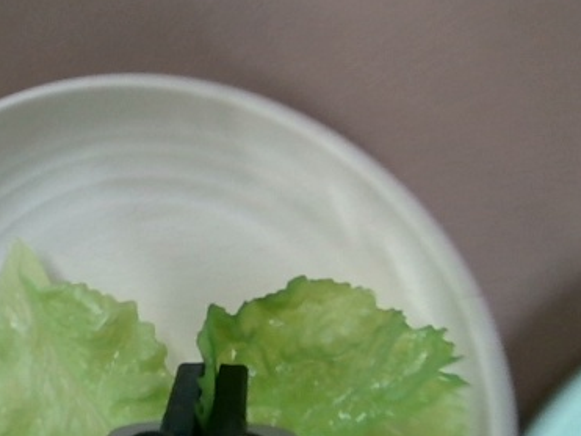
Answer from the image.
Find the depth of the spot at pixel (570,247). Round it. That's 0.20 m.
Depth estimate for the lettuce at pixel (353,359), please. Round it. 0.18 m.
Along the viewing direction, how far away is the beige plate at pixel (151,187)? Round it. That's 0.19 m.
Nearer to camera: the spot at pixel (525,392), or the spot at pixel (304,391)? It's the spot at pixel (304,391).
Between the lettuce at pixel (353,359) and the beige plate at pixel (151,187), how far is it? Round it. About 0.08 m.
